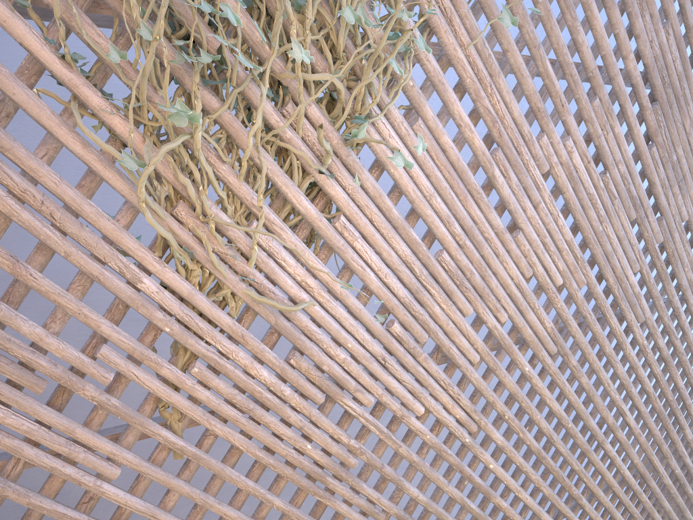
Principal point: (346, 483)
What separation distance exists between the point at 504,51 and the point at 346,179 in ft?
2.00

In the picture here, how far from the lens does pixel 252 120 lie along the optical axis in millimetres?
1134

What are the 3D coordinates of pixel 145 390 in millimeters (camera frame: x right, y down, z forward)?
(-910, -423, 2516)

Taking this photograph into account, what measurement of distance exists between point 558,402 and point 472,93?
3.47 feet

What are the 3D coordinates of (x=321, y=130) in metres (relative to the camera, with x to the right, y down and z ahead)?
(-0.05, -0.67, 1.05)

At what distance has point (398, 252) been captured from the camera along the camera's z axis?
1.40m

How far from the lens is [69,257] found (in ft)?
3.28

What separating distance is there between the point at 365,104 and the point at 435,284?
45 cm

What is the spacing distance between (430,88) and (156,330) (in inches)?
36.3

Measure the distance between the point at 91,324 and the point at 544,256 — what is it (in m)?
1.33

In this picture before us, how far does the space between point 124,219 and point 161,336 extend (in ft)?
4.79

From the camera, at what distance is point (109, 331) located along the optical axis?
1067 mm

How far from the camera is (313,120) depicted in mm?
1186

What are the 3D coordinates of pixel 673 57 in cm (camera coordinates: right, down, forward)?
(106, -138, 180)

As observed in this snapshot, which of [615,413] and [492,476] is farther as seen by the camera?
[492,476]

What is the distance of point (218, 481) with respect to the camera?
53.3 inches

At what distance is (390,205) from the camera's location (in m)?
1.34

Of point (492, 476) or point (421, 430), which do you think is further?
point (492, 476)

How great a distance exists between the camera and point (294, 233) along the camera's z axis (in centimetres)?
123

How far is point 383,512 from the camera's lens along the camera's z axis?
1624mm

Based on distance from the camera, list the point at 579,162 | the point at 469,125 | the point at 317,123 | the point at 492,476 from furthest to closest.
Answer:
the point at 492,476, the point at 579,162, the point at 469,125, the point at 317,123

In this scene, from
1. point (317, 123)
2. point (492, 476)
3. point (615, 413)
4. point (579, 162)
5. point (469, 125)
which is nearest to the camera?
point (317, 123)

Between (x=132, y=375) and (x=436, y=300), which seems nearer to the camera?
(x=132, y=375)
